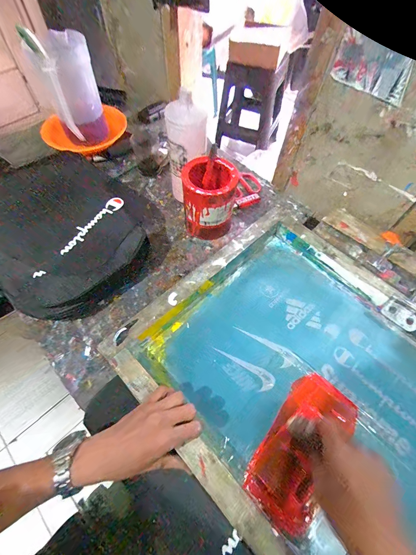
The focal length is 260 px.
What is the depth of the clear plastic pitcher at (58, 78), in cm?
66.3
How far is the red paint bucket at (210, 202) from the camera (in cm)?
56.2
